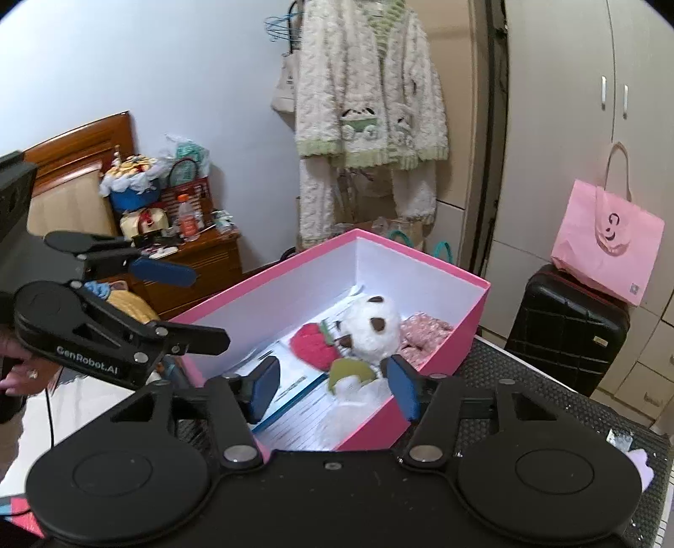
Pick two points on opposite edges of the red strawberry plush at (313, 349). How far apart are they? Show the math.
True span ≈ 3.7 cm
Opposite edges: (302, 361), (325, 338)
Span in pixels = √((325 − 302)² + (361 − 338)²) = 33 px
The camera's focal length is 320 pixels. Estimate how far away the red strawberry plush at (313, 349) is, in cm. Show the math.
Depth = focal length × true span / span in pixels = 320 × 3.7 / 33 = 35.9 cm
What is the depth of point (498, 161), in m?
0.893
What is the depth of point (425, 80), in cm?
85.6
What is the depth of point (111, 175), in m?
0.864
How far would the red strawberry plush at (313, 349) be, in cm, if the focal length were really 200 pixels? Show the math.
Depth = focal length × true span / span in pixels = 200 × 3.7 / 33 = 22.4 cm
